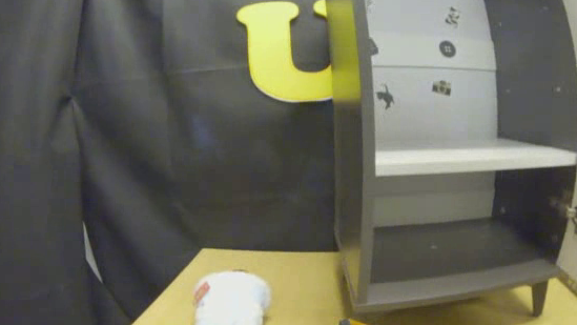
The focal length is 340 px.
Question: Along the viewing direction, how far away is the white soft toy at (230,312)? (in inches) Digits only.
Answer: 17.9

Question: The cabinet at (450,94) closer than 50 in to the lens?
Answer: yes

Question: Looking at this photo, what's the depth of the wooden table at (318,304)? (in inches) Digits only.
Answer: 24.2

